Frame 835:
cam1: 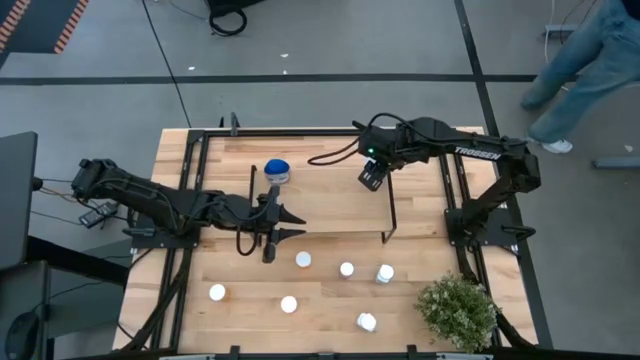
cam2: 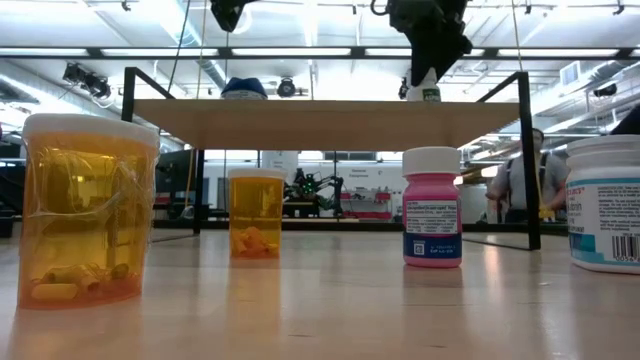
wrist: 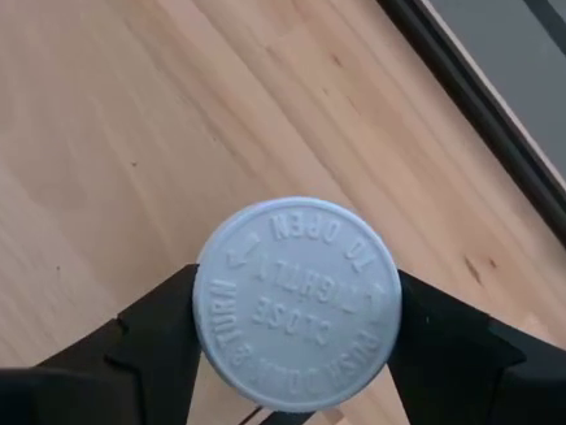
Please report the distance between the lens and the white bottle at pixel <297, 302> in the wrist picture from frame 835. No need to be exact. 3 inches
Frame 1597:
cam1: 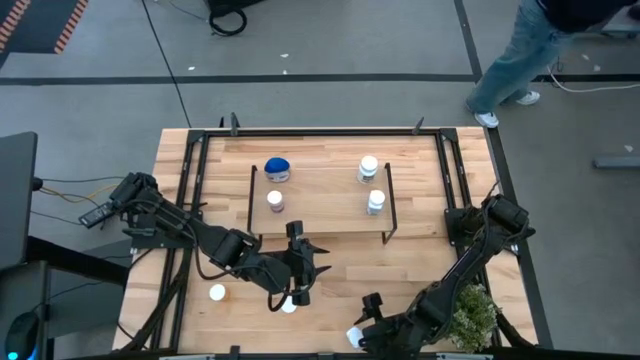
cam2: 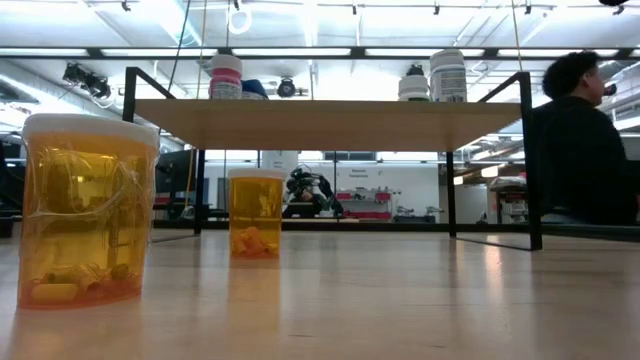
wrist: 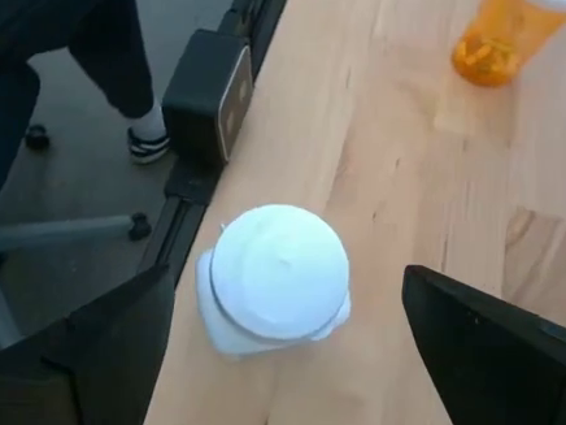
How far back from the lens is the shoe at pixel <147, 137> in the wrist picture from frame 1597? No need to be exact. 38 inches
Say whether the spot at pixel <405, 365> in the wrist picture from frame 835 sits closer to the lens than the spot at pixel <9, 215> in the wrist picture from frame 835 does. yes
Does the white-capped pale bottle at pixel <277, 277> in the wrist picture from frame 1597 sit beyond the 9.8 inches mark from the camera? no
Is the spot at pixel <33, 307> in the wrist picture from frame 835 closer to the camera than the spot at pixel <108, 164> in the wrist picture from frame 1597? yes
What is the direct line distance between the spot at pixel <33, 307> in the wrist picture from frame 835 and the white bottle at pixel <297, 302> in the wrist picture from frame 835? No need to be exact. 5 inches
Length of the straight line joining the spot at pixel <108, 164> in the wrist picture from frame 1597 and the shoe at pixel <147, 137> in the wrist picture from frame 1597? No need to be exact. 7 inches
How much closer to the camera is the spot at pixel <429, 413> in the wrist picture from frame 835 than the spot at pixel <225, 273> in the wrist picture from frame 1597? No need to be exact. 1 inch
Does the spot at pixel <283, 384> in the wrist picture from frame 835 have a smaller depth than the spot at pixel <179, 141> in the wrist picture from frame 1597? yes
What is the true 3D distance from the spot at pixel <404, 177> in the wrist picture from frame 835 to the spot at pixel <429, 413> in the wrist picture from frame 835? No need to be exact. 12 inches
